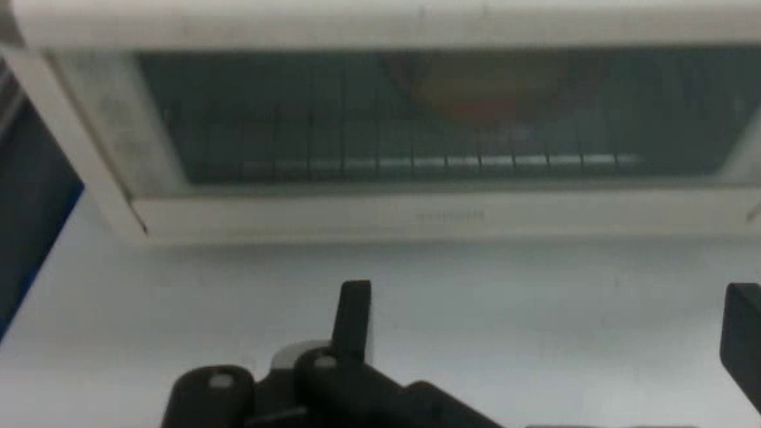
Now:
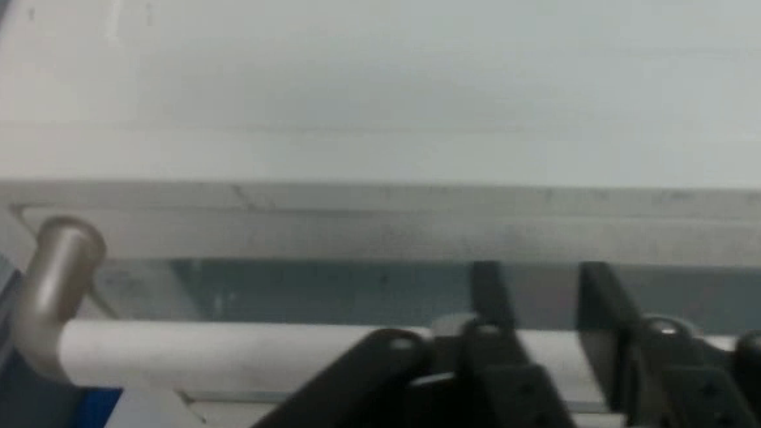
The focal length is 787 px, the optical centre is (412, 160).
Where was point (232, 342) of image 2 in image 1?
out of view
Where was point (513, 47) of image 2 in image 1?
out of view
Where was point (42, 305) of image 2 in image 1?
out of view
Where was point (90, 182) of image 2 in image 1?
out of view
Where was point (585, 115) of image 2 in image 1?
out of view
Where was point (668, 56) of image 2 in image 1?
out of view
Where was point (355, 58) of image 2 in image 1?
out of view
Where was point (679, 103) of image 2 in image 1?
out of view
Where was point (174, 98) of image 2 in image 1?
out of view
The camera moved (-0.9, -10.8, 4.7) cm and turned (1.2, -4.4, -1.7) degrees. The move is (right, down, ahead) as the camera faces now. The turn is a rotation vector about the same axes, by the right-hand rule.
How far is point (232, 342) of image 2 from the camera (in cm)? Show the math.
In image 1: out of view, so can't triangulate
Depth by eye: about 23.8 cm
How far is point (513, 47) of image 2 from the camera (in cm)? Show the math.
In image 1: out of view, so can't triangulate
Depth by eye: about 27.5 cm
